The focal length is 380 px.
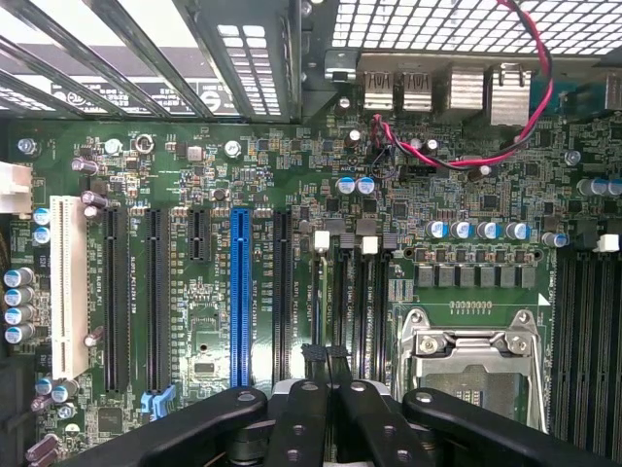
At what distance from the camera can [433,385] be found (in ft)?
0.64

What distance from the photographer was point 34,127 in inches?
7.32

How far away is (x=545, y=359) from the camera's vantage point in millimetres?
198

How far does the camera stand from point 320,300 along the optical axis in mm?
193

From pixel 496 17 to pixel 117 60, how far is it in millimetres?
124

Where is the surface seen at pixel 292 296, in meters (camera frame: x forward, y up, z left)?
(0.192, -0.029, 0.009)

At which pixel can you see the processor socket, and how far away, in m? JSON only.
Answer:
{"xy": [473, 355], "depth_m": 0.189}

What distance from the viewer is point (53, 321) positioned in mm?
176

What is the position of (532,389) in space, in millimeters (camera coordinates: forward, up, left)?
(196, -79, -115)

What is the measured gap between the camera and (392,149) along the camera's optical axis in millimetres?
190

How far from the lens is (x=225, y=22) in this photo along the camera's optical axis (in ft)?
0.30

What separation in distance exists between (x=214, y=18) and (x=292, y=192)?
0.11 m

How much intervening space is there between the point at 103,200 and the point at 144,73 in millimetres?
80

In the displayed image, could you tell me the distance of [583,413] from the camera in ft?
0.65

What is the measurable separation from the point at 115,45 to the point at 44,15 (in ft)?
0.06
